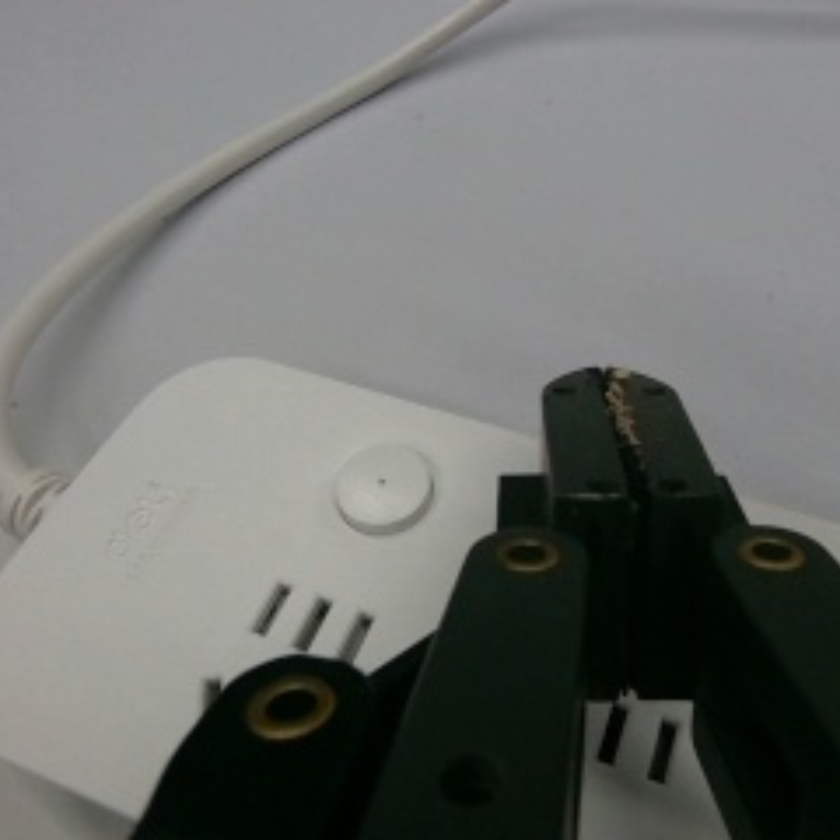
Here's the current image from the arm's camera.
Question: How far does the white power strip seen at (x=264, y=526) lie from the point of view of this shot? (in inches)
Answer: approximately 4.4 in

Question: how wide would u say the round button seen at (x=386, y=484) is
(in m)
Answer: approximately 0.014 m

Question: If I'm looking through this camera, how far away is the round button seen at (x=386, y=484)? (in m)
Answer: approximately 0.114 m

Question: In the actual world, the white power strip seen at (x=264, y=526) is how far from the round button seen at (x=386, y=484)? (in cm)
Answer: approximately 1.9 cm

